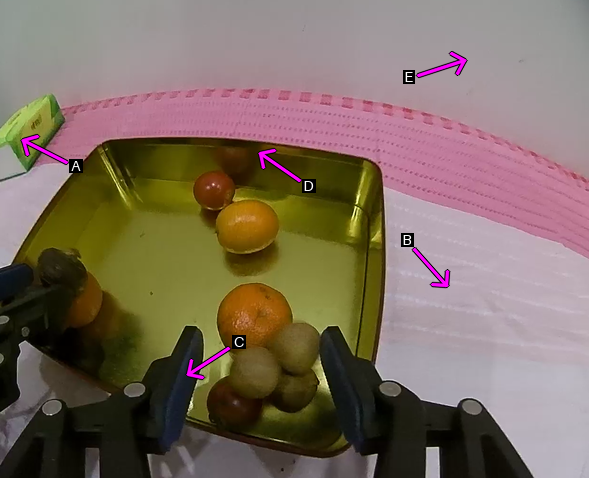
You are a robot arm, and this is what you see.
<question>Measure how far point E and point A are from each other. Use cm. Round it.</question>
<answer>About 57cm apart.</answer>
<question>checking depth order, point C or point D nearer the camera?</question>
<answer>The closer one is point C.</answer>
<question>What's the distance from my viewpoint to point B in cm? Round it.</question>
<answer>Point B sits about 19cm away.</answer>
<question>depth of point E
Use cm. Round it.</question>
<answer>Roughly 25cm.</answer>
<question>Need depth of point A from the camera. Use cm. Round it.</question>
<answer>Estimated at 25cm.</answer>
